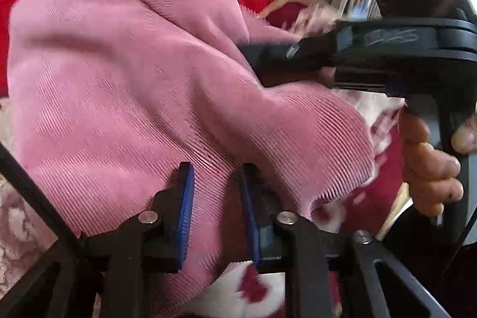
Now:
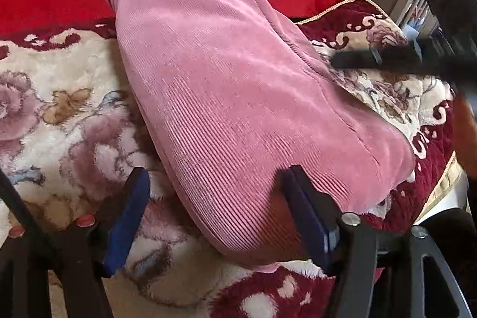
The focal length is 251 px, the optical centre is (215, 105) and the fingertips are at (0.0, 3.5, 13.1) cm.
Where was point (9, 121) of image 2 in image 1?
out of view
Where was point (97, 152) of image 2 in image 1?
[10, 216]
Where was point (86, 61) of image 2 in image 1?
[4, 130]
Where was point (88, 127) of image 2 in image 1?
[5, 194]
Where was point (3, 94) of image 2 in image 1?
out of view
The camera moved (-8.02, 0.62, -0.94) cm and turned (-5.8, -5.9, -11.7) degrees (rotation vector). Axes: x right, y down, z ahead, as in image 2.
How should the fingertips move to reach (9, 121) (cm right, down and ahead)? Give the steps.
Match in image 1: out of view, so can't triangulate
Depth by eye ~ 17.4 cm
Right of the camera ~ -19.1 cm
Down from the camera ~ 1.4 cm
Offset = (right, down, depth) - fingertips = (-19.1, 1.4, 17.4) - (0.0, 3.5, 13.1) = (-19.1, -2.1, 4.3) cm
Between the fingers? no
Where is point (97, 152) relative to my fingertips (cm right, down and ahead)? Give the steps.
Match in image 1: (10, 216)
Lens distortion: too large to triangulate
Depth by eye ~ 18.1 cm
Right of the camera ~ -9.3 cm
Down from the camera ~ 3.7 cm
Offset = (right, down, depth) - fingertips = (-9.3, 3.7, 18.1) - (0.0, 3.5, 13.1) = (-9.3, 0.2, 5.0) cm
Between the fingers? no
